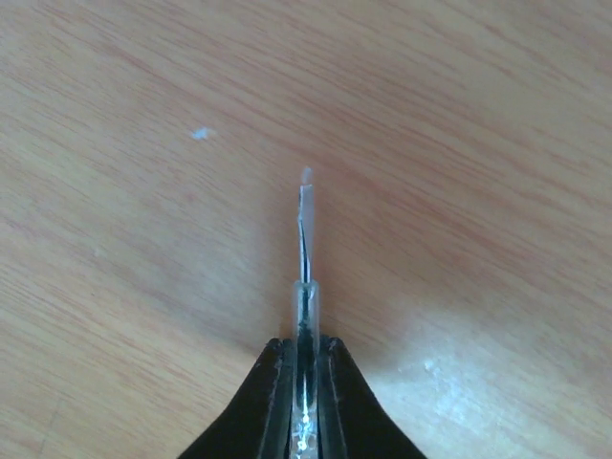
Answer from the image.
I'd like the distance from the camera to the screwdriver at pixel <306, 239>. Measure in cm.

About 8.9 cm.

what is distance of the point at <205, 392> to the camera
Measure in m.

About 0.105 m.

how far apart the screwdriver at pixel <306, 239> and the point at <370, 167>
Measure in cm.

About 2.2 cm.

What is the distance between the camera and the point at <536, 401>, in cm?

About 9.2 cm.

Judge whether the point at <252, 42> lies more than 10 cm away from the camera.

No.

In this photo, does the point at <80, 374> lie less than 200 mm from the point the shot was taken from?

Yes.

